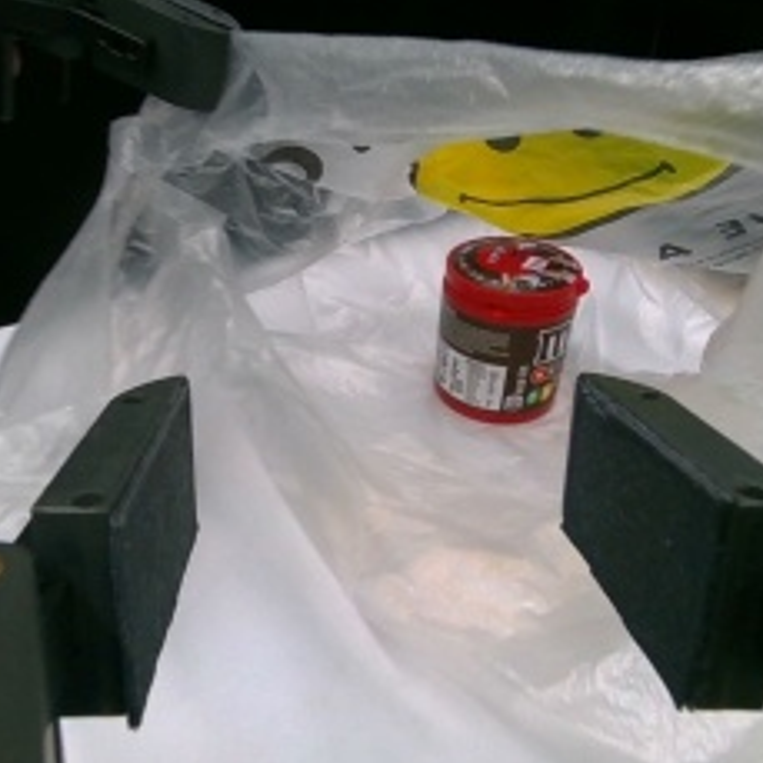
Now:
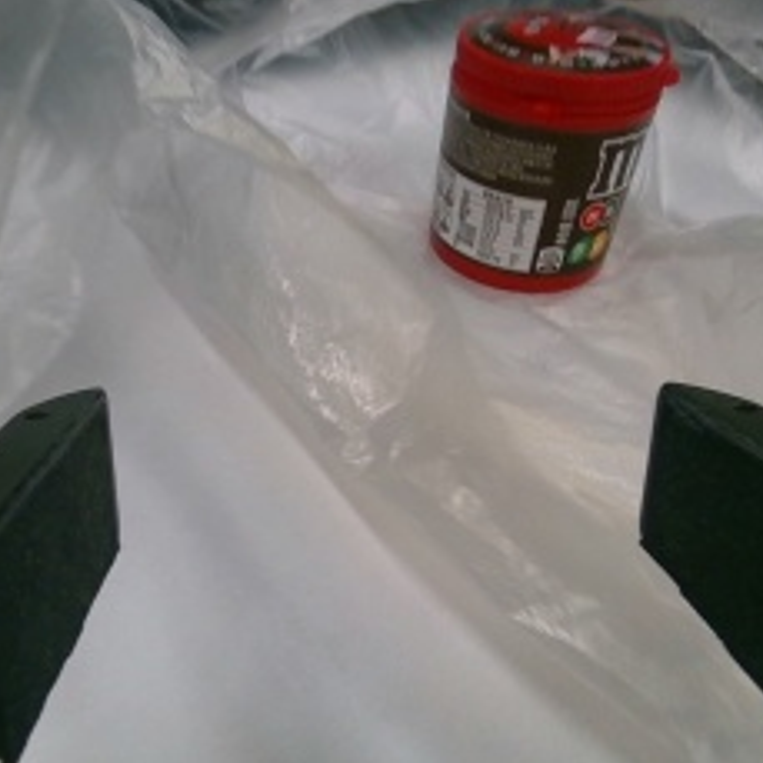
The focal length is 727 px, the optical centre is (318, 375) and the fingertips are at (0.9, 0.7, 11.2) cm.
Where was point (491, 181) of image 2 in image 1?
[470, 353]
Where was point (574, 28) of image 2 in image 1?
[520, 256]
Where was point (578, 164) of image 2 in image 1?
[525, 345]
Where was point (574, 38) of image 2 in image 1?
[519, 265]
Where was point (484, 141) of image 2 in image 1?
[465, 329]
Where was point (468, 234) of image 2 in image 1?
[458, 385]
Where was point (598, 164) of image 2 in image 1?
[538, 344]
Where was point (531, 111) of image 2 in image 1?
[492, 315]
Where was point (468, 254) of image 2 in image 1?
[458, 398]
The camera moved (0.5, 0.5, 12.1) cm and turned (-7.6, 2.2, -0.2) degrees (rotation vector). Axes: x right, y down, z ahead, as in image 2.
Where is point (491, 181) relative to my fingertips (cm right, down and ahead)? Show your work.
Match in image 1: (470, 353)
Lens distortion: small
With the camera's turn undone = (470, 353) rotated by (7.6, -2.2, 0.2) degrees = (443, 257)
Shift in y = 257 - 181 = 76 px
Pixels from centre = 257 - 375 = -118 px
Depth = (focal length * move down - pixels from centre * move ahead) / shift = (727 * 0.5 - (-118) * 12.1) / 76 = (363.5 - (-1427.8)) / 76 = 1791.3 / 76 = 23.6 cm
Right of the camera = (x - centre x) * depth / focal length = (491 - 318) * 23.6 / 727 = 5.6 cm
Down from the camera = (y - centre y) * depth / focal length = (181 - 375) * 23.6 / 727 = -6.3 cm
Offset = (right, down, depth) - fingertips = (5.6, -6.3, 23.6) - (0.9, 0.7, 11.2) = (4.7, -7.0, 12.4) cm
If I closed now, would that point be between the fingertips? no
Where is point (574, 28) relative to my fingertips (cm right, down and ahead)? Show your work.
Match in image 1: (520, 256)
Lens distortion: small
With the camera's turn undone = (520, 256) rotated by (7.6, -2.2, 0.2) degrees = (497, 157)
Shift in y = 157 - 28 = 129 px
Pixels from centre = 157 - 375 = -218 px
Depth = (focal length * move down - pixels from centre * move ahead) / shift = (727 * 0.5 - (-218) * 12.1) / 129 = (363.5 - (-2637.8)) / 129 = 3001.3 / 129 = 23.3 cm
Right of the camera = (x - centre x) * depth / focal length = (574 - 318) * 23.3 / 727 = 8.2 cm
Down from the camera = (y - centre y) * depth / focal length = (28 - 375) * 23.3 / 727 = -11.1 cm
Offset = (right, down, depth) - fingertips = (8.2, -11.1, 23.3) - (0.9, 0.7, 11.2) = (7.3, -11.8, 12.1) cm
If I closed now, would that point be between the fingertips? no
